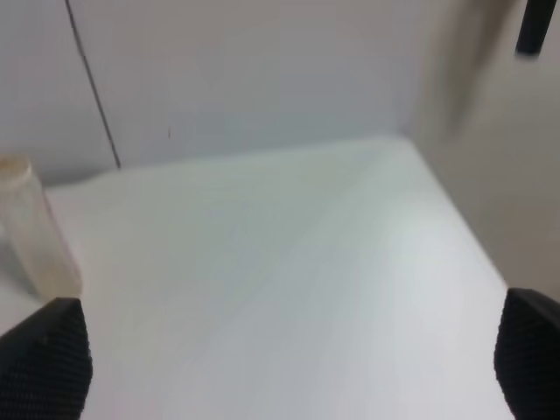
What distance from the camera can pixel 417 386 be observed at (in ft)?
1.36

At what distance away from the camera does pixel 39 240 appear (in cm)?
46.9

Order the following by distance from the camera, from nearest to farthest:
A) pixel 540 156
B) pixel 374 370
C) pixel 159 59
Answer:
1. pixel 374 370
2. pixel 159 59
3. pixel 540 156

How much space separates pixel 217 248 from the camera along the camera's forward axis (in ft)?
1.84

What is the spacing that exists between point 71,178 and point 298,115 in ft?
1.00

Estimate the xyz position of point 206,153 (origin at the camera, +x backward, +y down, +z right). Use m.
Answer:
(-0.692, -0.079, -0.095)

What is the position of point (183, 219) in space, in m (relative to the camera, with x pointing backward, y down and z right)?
(-0.603, 0.007, -0.108)

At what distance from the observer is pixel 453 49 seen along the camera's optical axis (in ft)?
2.16

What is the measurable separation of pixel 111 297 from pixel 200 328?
0.10 meters

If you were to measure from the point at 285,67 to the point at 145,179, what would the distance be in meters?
0.22

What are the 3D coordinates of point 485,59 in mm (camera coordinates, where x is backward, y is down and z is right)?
(-679, -196, 264)

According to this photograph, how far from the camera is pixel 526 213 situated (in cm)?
89.8

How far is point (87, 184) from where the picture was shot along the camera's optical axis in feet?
2.20

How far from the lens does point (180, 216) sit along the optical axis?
60.6 cm

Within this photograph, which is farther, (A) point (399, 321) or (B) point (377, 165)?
(B) point (377, 165)

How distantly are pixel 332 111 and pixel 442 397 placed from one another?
0.39m

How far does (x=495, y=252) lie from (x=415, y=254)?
0.48 m

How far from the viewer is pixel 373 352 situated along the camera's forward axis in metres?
0.44

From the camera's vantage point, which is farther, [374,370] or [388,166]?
[388,166]

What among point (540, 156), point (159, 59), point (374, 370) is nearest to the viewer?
point (374, 370)

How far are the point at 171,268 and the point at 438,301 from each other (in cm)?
26.3

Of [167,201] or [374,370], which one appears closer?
[374,370]

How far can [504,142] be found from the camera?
78.2 centimetres
